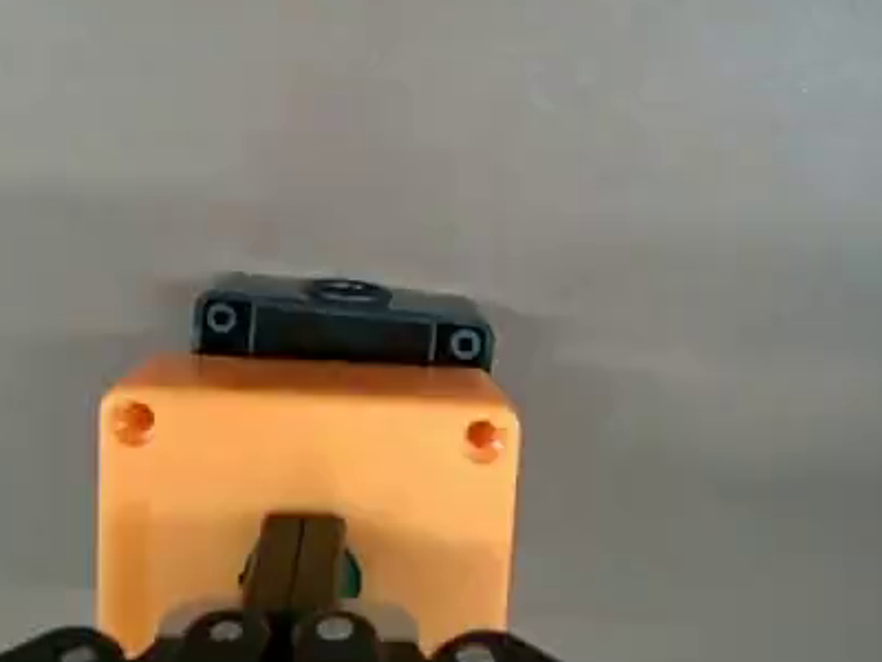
[request] How much more forward travel do the fingers need to be level with the orange box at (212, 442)? A rough figure will do.
[reply] About 6 mm
[request] Please report the up or down distance, in the wrist camera image, between the gripper's pointing line and the orange box. A rough figure will do.
[reply] 20 mm up
[request] Checking alignment with the orange box: does the arm go left or right?
[reply] Left
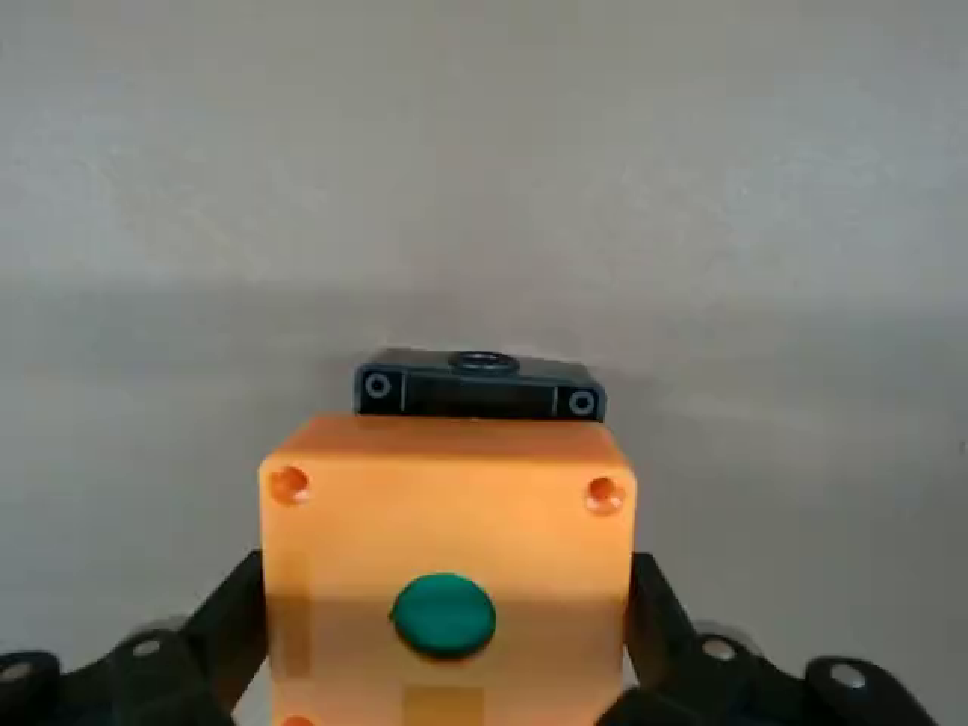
[request] Please report the up or down distance, in the wrist camera image, between the gripper's pointing line and the orange box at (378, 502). A rough figure will do.
[reply] 29 mm up
[request] Checking alignment with the orange box: does the arm go left or right?
[reply] Left
